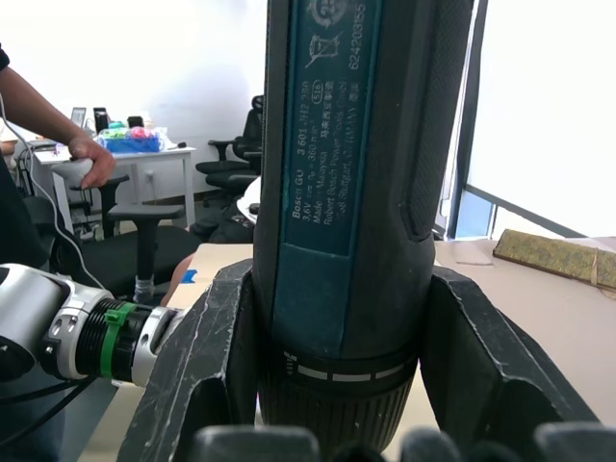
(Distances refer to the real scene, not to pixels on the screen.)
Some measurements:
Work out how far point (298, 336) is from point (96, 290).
269 millimeters
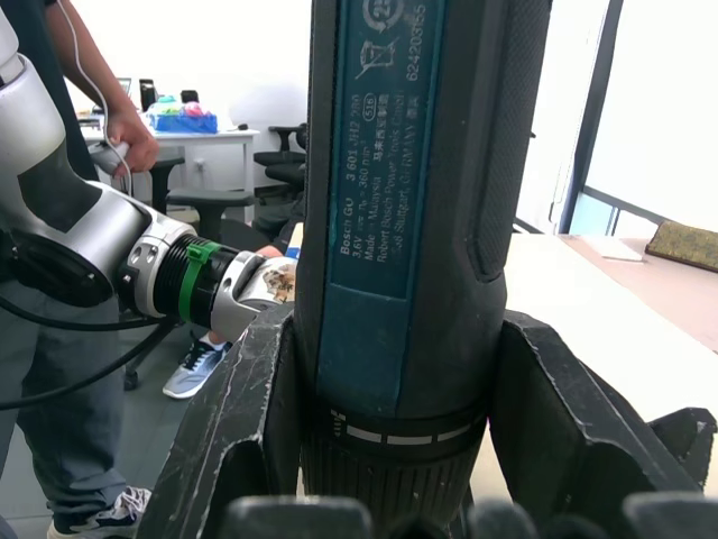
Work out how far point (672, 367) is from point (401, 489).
383 millimeters
